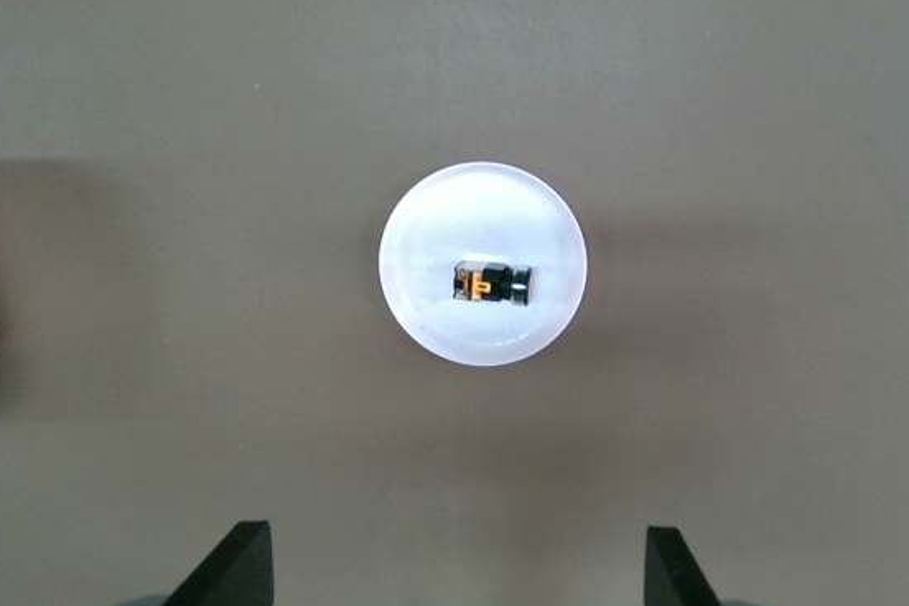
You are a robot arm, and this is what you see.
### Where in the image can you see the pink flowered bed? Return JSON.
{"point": null}

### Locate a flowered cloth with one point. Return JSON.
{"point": null}

